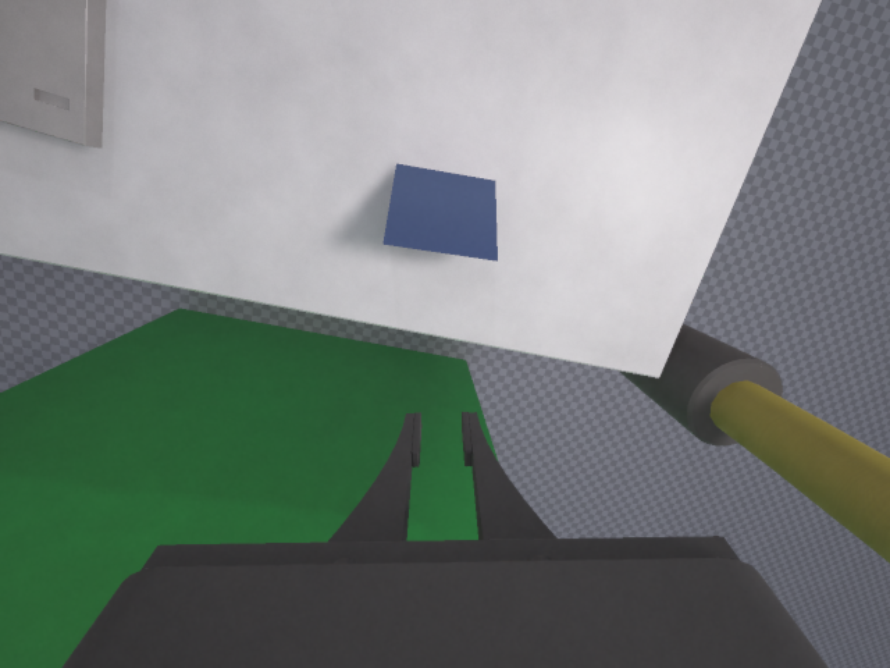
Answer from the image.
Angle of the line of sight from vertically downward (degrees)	20 deg
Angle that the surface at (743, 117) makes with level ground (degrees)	0 deg
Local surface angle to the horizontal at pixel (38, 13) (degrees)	0 deg
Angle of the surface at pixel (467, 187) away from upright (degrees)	41 deg
